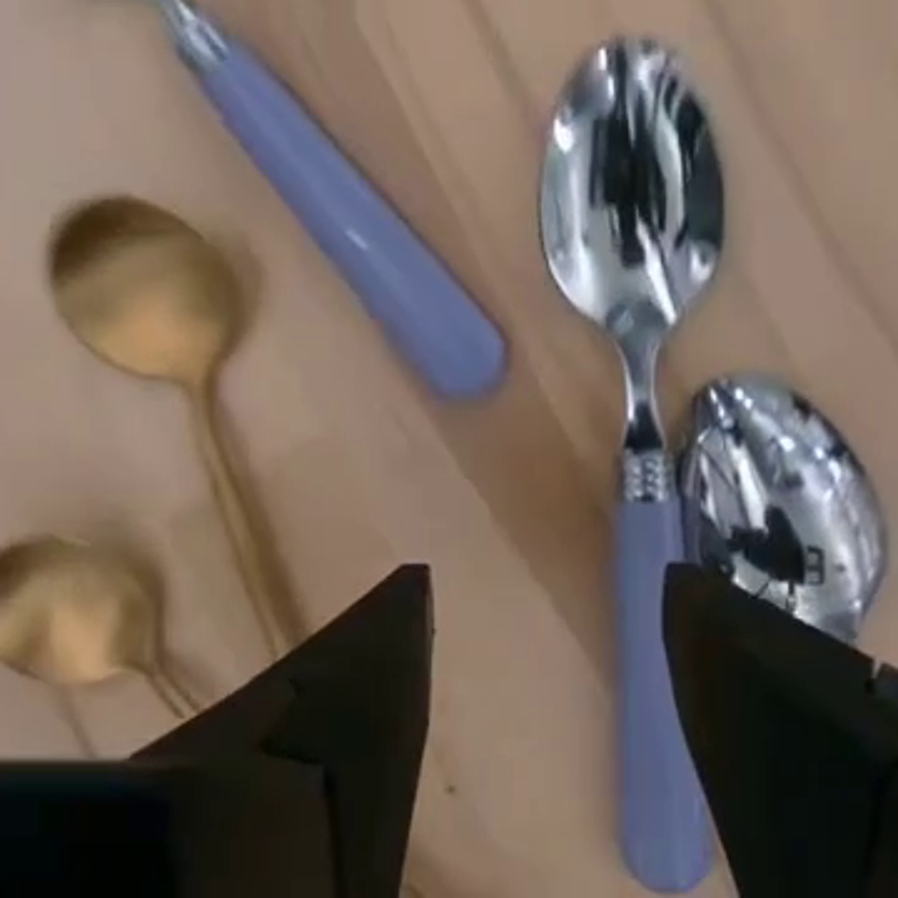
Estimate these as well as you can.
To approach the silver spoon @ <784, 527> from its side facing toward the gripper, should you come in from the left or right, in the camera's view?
left
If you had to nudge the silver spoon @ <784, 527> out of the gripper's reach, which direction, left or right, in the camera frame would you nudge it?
right
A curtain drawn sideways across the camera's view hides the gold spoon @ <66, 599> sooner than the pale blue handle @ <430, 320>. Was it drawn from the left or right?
left
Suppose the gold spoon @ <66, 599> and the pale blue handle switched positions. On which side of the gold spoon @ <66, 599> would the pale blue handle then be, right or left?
left
